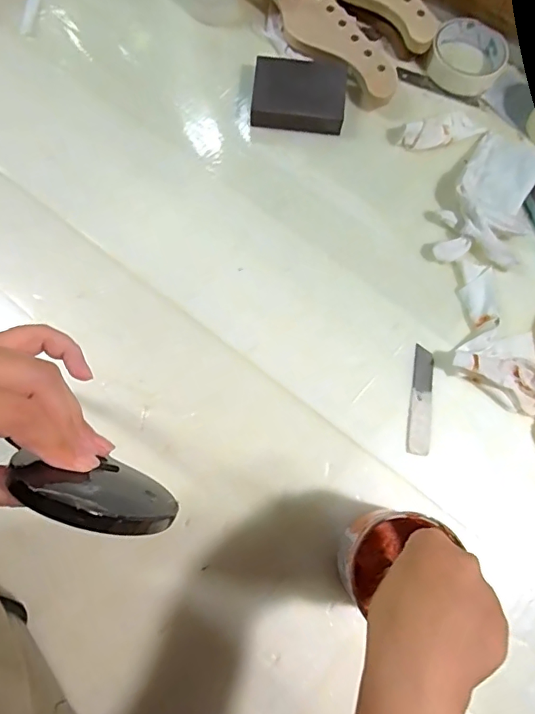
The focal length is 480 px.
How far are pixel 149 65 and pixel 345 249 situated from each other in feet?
1.03

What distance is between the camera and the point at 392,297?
1.557 ft

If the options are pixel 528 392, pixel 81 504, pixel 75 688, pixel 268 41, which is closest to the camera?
pixel 81 504

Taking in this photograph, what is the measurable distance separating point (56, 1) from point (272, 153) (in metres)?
0.31

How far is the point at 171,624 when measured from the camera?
397mm

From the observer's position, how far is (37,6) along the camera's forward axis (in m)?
0.54

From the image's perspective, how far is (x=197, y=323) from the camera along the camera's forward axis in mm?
469

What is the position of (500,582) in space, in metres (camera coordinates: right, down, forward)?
(0.203, 0.196, 0.419)

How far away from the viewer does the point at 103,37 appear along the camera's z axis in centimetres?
55.8

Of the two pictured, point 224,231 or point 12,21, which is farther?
point 12,21

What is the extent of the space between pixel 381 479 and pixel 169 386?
211 millimetres

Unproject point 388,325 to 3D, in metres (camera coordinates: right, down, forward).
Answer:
(0.118, -0.030, 0.468)

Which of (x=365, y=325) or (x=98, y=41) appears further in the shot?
(x=98, y=41)

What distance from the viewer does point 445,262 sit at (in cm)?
48.4

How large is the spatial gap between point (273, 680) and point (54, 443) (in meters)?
0.30

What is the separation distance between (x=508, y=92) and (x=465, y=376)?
1.121ft

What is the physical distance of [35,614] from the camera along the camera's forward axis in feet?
1.28

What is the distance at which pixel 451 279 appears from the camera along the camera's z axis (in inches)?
18.94

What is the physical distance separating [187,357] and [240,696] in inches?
11.27

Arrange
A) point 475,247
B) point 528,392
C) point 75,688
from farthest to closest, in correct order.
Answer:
point 475,247 → point 528,392 → point 75,688

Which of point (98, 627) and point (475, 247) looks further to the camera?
point (475, 247)

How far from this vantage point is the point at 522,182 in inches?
19.28

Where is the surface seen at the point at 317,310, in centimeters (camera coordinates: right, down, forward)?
(4.8, -4.6, 47.0)
